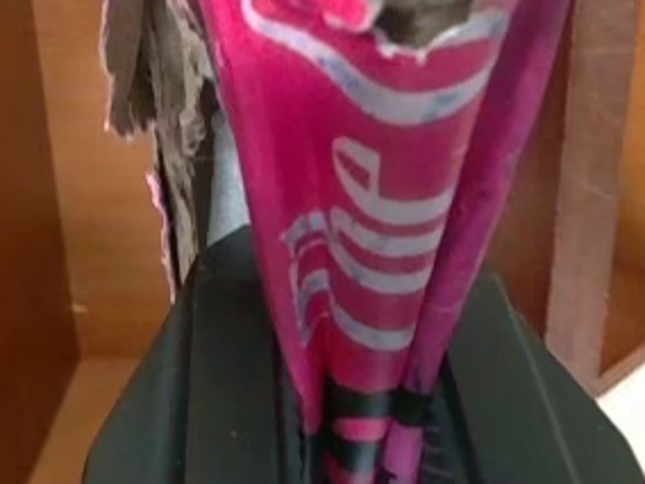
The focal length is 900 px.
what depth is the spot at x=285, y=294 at It's 0.065 meters away.
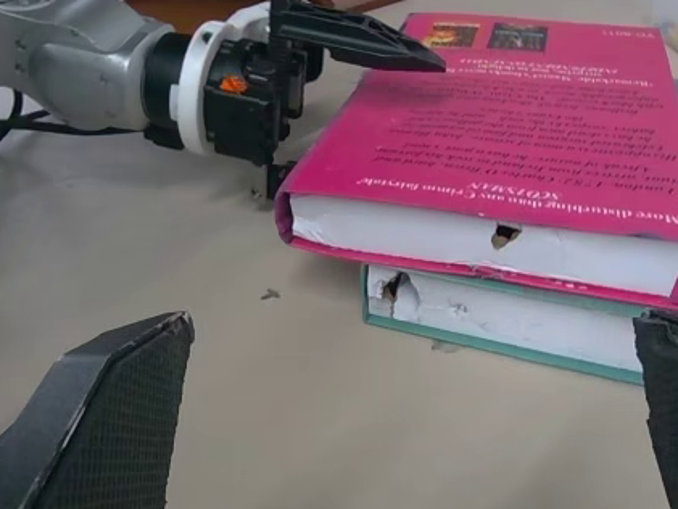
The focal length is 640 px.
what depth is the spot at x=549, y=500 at It's 0.197 meters away.
